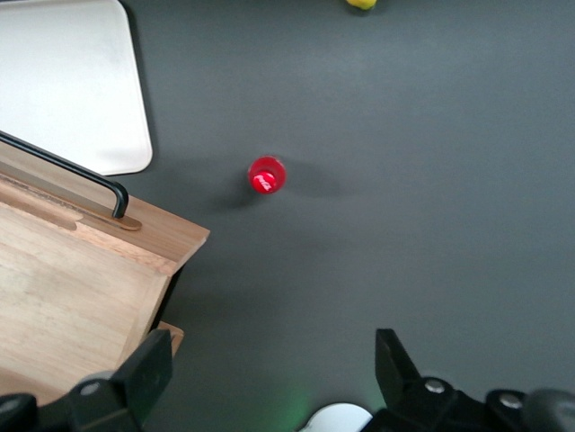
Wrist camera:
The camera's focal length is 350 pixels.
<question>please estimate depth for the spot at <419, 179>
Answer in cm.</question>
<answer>61.3 cm</answer>
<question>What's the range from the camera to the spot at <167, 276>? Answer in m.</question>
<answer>0.233 m</answer>
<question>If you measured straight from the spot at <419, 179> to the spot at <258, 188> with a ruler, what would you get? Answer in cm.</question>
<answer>31.1 cm</answer>
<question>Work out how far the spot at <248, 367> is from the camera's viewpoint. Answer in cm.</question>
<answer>67.8 cm</answer>
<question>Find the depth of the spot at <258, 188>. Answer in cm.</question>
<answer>46.1 cm</answer>
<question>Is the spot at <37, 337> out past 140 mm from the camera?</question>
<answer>yes</answer>
